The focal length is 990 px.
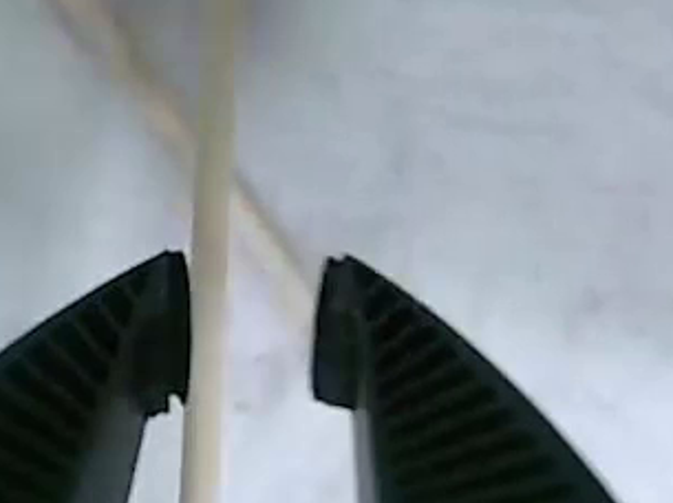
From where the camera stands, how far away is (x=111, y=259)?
16.8 cm

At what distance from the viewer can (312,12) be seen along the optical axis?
0.172m

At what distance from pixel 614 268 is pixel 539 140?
28mm

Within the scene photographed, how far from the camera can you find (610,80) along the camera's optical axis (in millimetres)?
187

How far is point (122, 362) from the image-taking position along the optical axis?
0.114 metres

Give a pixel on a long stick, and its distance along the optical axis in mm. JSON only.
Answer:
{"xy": [217, 36], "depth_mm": 168}

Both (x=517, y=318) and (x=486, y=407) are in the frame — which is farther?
(x=517, y=318)

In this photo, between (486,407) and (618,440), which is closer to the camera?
(486,407)

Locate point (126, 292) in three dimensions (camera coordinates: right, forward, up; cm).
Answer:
(-2.7, 12.8, -0.5)

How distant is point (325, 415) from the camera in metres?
0.181

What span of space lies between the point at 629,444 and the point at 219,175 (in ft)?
0.307

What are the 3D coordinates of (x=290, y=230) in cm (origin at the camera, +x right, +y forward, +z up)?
(-0.8, 17.5, 0.4)

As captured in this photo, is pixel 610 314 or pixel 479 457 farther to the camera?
pixel 610 314

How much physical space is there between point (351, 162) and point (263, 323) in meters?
0.032

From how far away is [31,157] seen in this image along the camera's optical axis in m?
0.162

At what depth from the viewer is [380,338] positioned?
0.401ft

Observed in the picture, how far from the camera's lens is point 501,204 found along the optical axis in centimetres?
18.5

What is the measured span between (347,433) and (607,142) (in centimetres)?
7.2
